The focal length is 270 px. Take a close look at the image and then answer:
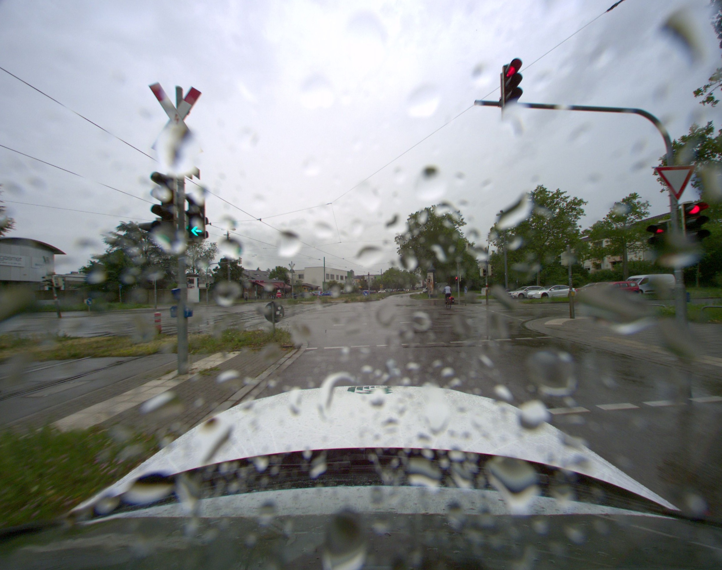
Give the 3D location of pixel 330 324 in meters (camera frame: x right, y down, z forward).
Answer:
(-1.54, 1.77, 11.76)

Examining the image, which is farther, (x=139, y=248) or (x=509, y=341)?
(x=139, y=248)

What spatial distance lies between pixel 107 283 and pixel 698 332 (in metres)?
52.7

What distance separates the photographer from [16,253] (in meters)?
36.2

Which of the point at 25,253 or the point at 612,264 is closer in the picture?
the point at 25,253

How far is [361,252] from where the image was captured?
3216cm

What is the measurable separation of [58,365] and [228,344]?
3.70 m

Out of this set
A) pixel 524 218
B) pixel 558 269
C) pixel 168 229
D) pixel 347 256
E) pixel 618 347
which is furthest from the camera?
pixel 558 269

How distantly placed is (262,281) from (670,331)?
5782 cm

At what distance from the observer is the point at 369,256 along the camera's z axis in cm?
3207

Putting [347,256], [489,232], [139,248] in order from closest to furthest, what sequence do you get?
[347,256] → [489,232] → [139,248]

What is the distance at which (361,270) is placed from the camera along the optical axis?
1270 inches

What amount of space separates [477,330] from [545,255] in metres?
39.5

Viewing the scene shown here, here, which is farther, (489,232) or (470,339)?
(489,232)

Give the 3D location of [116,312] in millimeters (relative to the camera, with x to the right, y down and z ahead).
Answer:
(-25342, 2872, 27460)

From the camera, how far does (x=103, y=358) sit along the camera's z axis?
6.52 metres

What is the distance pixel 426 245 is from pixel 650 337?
39.0 metres

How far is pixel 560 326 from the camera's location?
9.71 metres

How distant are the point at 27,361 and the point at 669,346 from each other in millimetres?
14889

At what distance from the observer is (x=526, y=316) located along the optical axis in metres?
13.1

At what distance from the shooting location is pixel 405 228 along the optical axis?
1874 inches

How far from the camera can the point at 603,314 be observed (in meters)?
12.8

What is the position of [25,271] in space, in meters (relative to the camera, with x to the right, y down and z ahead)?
(-46.95, -1.65, 37.21)
